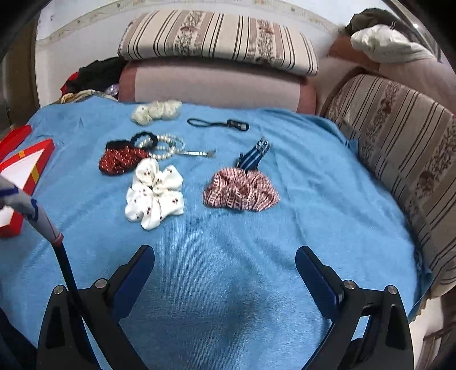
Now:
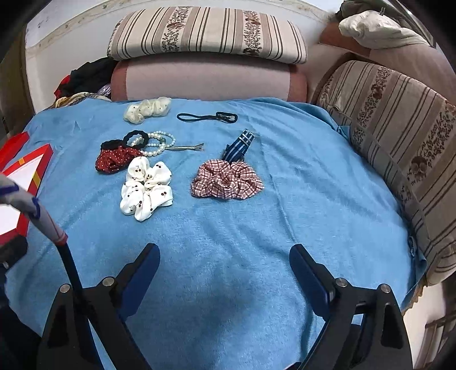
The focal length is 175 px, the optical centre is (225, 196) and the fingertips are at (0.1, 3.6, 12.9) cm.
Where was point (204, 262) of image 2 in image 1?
[218, 278]
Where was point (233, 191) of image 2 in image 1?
[250, 203]
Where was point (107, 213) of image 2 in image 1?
[109, 217]
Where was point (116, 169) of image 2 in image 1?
[121, 170]
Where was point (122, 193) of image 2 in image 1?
[127, 197]
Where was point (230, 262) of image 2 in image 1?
[247, 279]
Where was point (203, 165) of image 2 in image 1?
[218, 173]
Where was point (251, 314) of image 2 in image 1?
[268, 333]
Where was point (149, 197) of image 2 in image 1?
[159, 203]
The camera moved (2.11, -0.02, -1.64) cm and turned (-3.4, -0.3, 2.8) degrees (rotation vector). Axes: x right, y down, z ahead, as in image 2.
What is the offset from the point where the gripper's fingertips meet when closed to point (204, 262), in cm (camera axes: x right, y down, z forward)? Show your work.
In image 1: (218, 278)
Lens distortion: small
Without the rotation = (218, 278) rotated by (3.4, 0.3, -2.8) degrees = (223, 266)
Disparity in x = 223 − 204 = 19 px
Pixels from centre = 223 − 225 = -2 px
Depth = (focal length × move right − pixels from centre × move ahead) / disparity = (175 × 2.11 − (-2) × (-1.64)) / 19 = (369.25 − 3.28) / 19 = 365.97 / 19 = 19.3 cm
Right of the camera ≈ -2.4 cm
Down from the camera ≈ 7.7 cm
From the fingertips = (right, down, depth) − fingertips = (-2.4, 7.7, 19.3) − (0.1, 3.6, 12.9) = (-2.5, 4.1, 6.4) cm
Between the fingers? no
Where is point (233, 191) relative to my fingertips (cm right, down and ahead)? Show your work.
In image 1: (250, 203)
Lens distortion: small
Without the rotation = (250, 203) rotated by (3.4, 0.3, -2.8) degrees = (251, 191)
Disparity in x = 251 − 233 = 18 px
Pixels from centre = 251 − 225 = 26 px
Depth = (focal length × move right − pixels from centre × move ahead) / disparity = (175 × 2.11 − 26 × (-1.64)) / 18 = (369.25 − (-42.64)) / 18 = 411.89 / 18 = 22.9 cm
Right of the camera = (x − centre x) × depth / focal length = (233 − 225) × 22.9 / 175 = 1.0 cm
Down from the camera = (y − centre y) × depth / focal length = (191 − 196) × 22.9 / 175 = -0.7 cm
From the fingertips = (right, down, depth) − fingertips = (1.0, -0.7, 22.9) − (0.1, 3.6, 12.9) = (0.9, -4.3, 10.0) cm
Between the fingers? no
